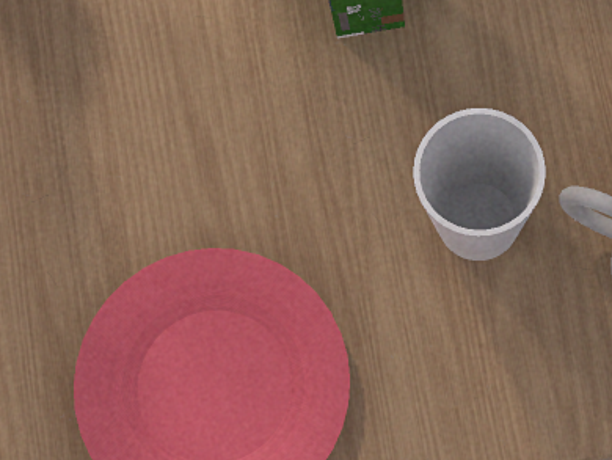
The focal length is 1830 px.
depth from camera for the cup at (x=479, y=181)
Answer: 102.1 centimetres.
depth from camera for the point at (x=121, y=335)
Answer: 101.6 centimetres.
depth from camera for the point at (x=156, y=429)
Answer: 101.1 centimetres.
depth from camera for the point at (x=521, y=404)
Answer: 100.0 centimetres.
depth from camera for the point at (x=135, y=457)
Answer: 100.1 centimetres.
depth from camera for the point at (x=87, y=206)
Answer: 104.6 centimetres.
